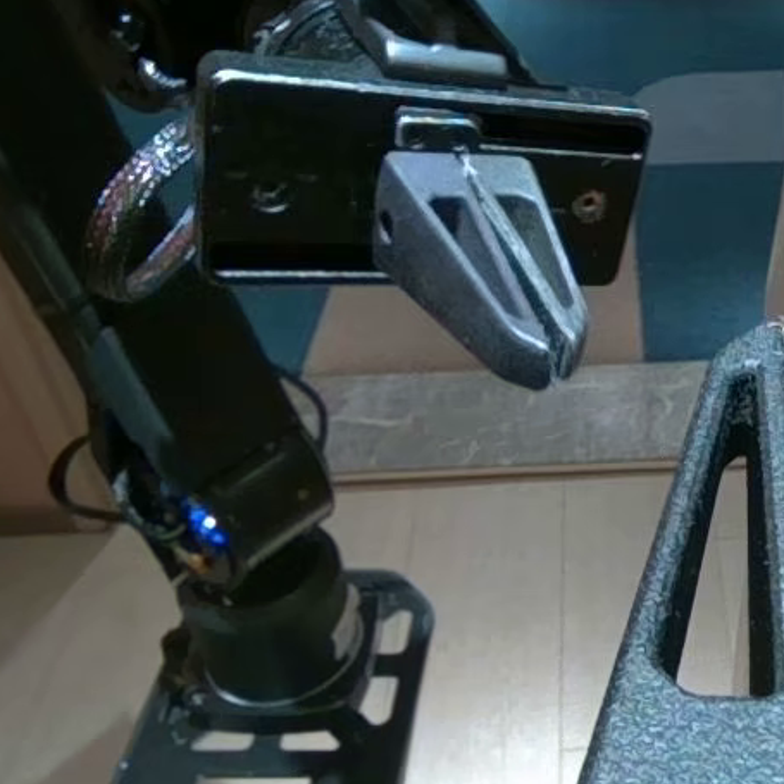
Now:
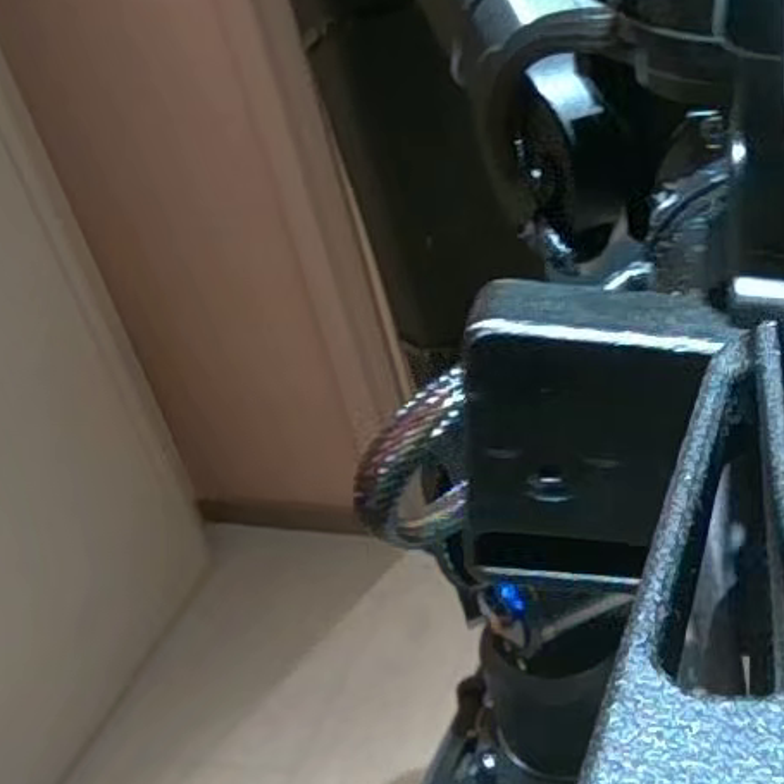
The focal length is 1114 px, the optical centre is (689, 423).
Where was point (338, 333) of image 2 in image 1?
[0, 326]
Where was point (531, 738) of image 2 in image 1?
[234, 670]
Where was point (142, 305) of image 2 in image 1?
out of view
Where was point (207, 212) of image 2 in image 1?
out of view
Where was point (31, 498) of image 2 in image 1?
out of view
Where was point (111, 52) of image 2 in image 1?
out of view
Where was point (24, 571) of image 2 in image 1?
out of view
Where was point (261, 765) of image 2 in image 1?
out of view
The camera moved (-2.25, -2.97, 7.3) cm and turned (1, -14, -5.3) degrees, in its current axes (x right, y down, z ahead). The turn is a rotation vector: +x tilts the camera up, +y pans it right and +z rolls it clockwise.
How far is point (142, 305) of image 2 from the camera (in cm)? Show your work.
In image 1: out of view, so can't triangulate
Depth by eye ≈ 104.3 cm
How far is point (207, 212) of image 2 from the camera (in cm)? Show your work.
In image 1: out of view, so can't triangulate
Depth by eye ≈ 98.0 cm
